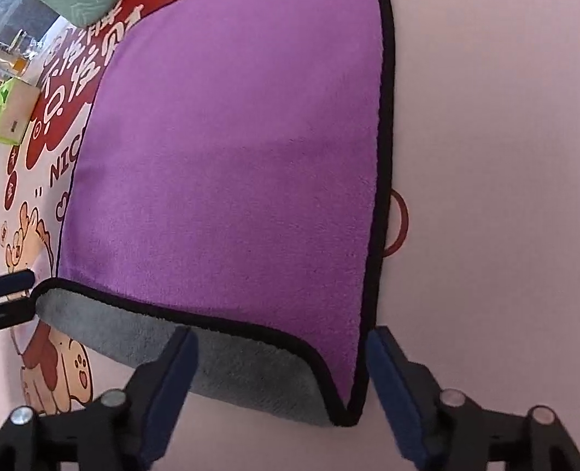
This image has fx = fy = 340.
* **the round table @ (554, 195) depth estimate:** 0.13m
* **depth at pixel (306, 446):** 0.16m
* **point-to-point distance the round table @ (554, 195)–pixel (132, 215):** 0.27m
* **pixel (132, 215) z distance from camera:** 0.23m
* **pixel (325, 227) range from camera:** 0.17m
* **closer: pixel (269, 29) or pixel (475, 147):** Pixel (475, 147)
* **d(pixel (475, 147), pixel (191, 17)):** 0.26m
